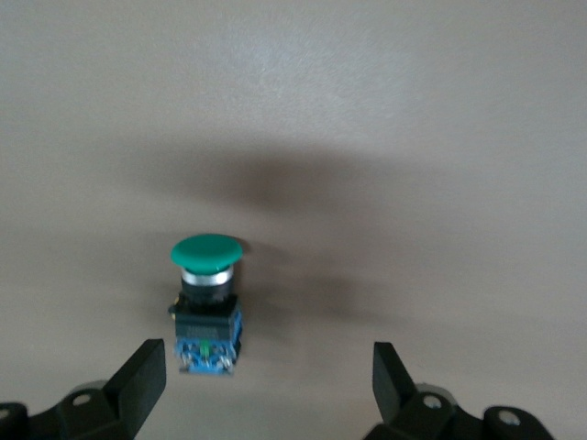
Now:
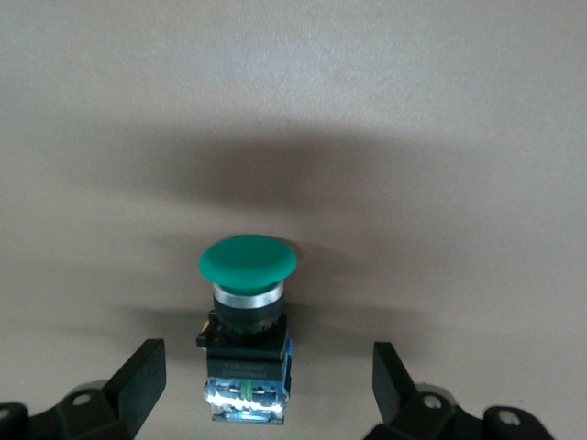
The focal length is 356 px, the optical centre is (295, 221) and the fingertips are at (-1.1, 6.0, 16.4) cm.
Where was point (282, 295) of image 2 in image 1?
[232, 277]
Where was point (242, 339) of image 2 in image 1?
[201, 309]
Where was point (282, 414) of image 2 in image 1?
[231, 369]
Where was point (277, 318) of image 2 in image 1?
[227, 293]
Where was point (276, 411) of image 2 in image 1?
[227, 365]
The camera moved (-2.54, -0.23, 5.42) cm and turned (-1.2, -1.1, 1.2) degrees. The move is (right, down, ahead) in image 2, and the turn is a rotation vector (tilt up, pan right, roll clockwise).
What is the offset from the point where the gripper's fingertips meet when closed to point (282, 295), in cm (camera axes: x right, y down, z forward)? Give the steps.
In image 1: (232, 277)
Lens distortion: small
Corrected for the turn = (232, 277) rotated by (1.2, 1.1, -1.2) degrees = (240, 270)
Parallax in x = 240 - 282 = -42 px
Pixels from centre = 240 - 295 = -55 px
Depth = (focal length * move right - pixels from centre * move ahead) / parallax = (356 * (-2.54) - (-55) * 5.42) / (-42) = (-904.24 - (-298.1)) / (-42) = -606.14 / (-42) = 14.4 cm
Right of the camera = (x - centre x) * depth / focal length = (282 - 295) * 14.4 / 356 = -0.5 cm
Down from the camera = (y - centre y) * depth / focal length = (295 - 221) * 14.4 / 356 = 3.0 cm
Offset = (right, down, depth) - fingertips = (-0.5, 3.0, 14.4) - (-1.1, 6.0, 16.4) = (0.6, -3.0, -2.0) cm
Would the fingertips close on that exact spot? no
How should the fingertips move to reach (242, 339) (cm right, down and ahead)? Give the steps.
In image 1: (201, 309)
Lens distortion: small
Corrected for the turn = (201, 309) rotated by (1.2, 1.1, -1.2) degrees = (210, 303)
Parallax in y = 303 - 339 = -36 px
Pixels from centre = 303 - 221 = 82 px
Depth = (focal length * move down - pixels from centre * move ahead) / parallax = (356 * (-0.23) - 82 * 5.42) / (-36) = (-81.88 - 444.44) / (-36) = -526.32 / (-36) = 14.6 cm
Right of the camera = (x - centre x) * depth / focal length = (242 - 295) * 14.6 / 356 = -2.2 cm
Down from the camera = (y - centre y) * depth / focal length = (339 - 221) * 14.6 / 356 = 4.8 cm
Offset = (right, down, depth) - fingertips = (-2.2, 4.8, 14.6) - (-1.1, 6.0, 16.4) = (-1.1, -1.2, -1.8) cm
Would the fingertips close on that exact spot? maybe
